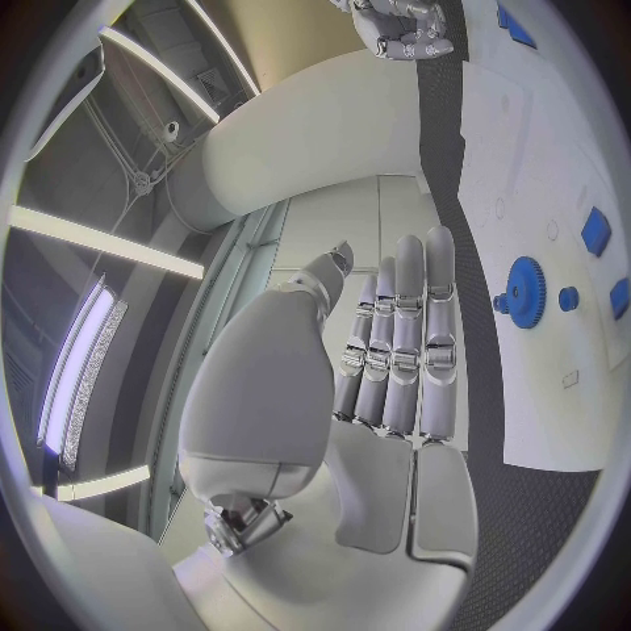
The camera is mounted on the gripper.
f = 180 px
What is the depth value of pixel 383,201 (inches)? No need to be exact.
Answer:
roughly 47 in
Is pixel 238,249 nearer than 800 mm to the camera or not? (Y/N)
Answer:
N
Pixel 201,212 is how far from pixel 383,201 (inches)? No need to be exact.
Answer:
roughly 65 in
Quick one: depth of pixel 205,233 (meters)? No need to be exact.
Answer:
roughly 1.80 m
